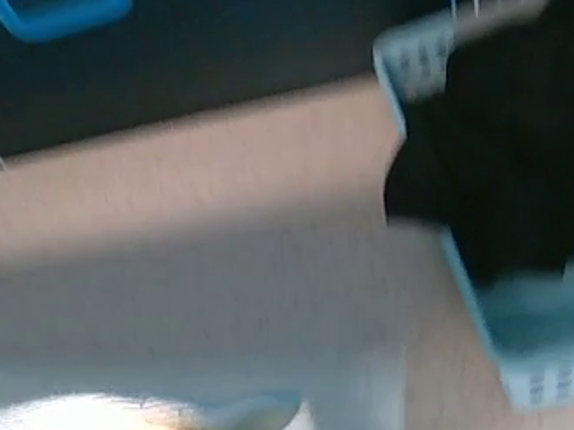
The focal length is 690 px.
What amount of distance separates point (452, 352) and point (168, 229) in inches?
10.61

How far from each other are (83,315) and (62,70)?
9.61 inches

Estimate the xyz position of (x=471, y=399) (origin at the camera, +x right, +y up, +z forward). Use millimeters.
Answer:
(115, -116, 444)

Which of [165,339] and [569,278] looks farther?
[165,339]

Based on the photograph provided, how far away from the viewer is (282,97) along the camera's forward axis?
0.67m

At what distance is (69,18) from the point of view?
1.983 ft

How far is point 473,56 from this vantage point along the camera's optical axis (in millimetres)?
512

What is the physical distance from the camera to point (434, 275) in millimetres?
508

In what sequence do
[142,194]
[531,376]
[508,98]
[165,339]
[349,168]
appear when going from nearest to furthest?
1. [531,376]
2. [508,98]
3. [165,339]
4. [349,168]
5. [142,194]

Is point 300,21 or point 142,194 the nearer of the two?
point 300,21

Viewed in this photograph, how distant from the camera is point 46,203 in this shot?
2.242ft

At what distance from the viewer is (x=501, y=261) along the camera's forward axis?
0.42m

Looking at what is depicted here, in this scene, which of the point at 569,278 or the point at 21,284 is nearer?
the point at 569,278

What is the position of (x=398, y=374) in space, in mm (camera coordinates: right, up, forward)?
(73, -107, 468)

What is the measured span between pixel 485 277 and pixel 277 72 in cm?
29.7

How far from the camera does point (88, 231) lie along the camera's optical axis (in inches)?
25.18

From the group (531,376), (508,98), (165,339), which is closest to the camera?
(531,376)

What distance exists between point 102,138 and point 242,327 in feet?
1.00

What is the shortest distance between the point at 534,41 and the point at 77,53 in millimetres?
398

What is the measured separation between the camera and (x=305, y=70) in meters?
0.65

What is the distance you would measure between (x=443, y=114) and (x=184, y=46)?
26.7 cm

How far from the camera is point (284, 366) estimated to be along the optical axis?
49.4 cm

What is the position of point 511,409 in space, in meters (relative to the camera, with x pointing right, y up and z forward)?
(0.136, -0.119, 0.434)
